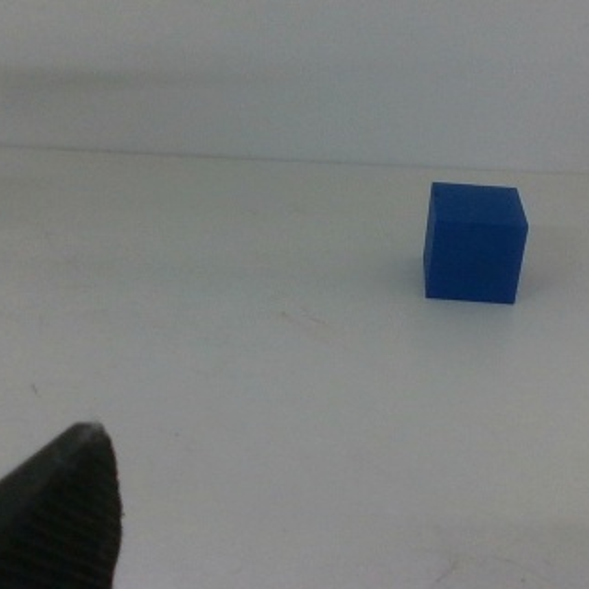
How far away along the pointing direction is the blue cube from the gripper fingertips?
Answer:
32.7 centimeters.
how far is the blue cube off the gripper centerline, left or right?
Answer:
Right 7.2 centimeters.
